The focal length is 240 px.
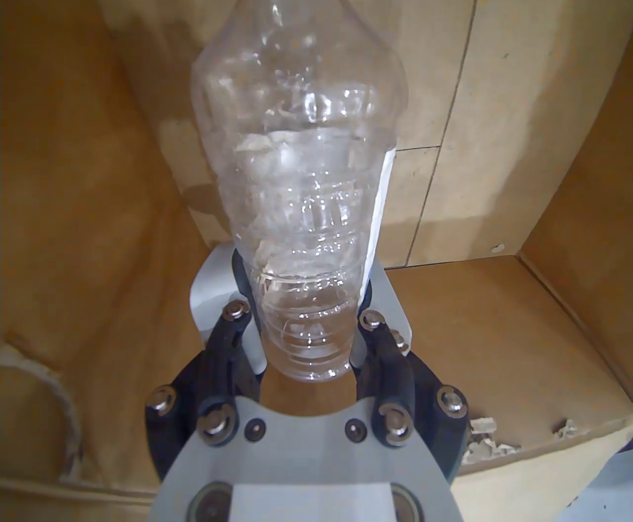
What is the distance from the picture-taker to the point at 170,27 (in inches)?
3.87

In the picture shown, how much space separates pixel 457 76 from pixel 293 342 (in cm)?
17.0

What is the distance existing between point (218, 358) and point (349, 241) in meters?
0.059

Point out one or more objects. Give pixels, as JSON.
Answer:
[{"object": "clear bottle", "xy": [301, 173]}]

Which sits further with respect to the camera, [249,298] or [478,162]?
[478,162]

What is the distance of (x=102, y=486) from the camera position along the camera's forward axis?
0.075 meters

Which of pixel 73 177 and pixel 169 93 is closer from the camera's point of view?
pixel 73 177

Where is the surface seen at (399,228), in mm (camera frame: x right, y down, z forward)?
(76, -29, 196)

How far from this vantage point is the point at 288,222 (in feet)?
0.253

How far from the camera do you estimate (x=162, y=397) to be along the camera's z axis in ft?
0.221

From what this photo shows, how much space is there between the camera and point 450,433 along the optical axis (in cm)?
6.0

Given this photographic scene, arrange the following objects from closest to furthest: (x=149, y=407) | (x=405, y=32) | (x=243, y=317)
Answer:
(x=149, y=407)
(x=243, y=317)
(x=405, y=32)

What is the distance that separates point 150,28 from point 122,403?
0.541 ft

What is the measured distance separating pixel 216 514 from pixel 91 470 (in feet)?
0.211

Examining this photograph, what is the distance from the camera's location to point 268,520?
0.042 meters

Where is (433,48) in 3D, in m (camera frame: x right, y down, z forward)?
(0.067, -0.114, 0.116)

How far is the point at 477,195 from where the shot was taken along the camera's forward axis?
17.9 cm

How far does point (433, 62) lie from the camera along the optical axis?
0.120m
